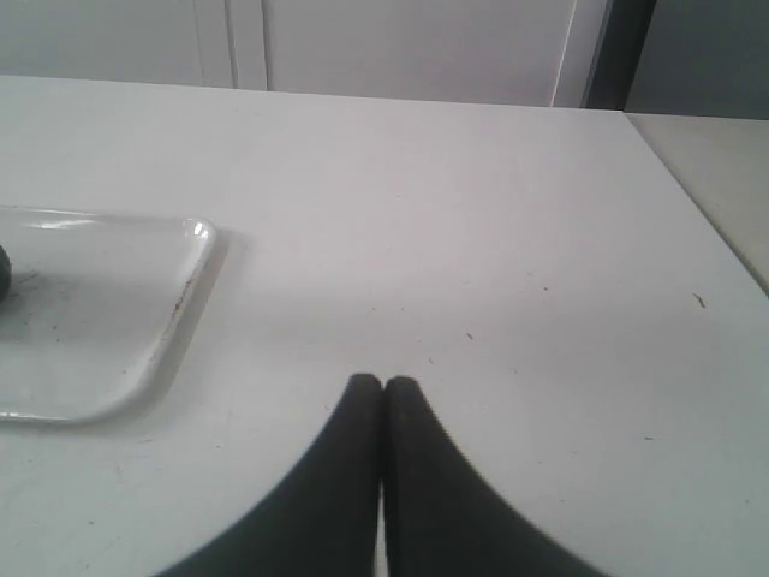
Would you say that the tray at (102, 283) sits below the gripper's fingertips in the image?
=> No.
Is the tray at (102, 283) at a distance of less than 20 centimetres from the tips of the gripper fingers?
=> No.
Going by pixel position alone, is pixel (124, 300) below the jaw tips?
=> No.
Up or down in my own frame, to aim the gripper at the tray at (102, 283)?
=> Down.
